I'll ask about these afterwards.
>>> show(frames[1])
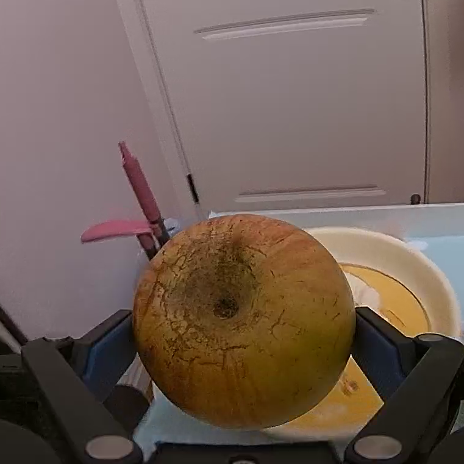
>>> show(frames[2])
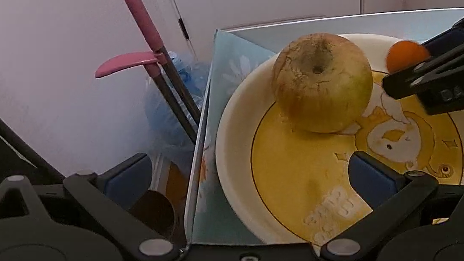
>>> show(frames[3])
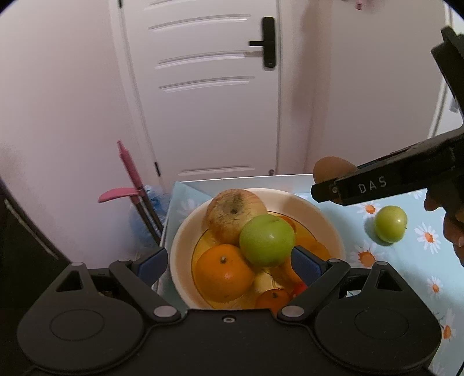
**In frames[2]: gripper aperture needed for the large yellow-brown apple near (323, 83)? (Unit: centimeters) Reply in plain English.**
roughly 7.0 cm

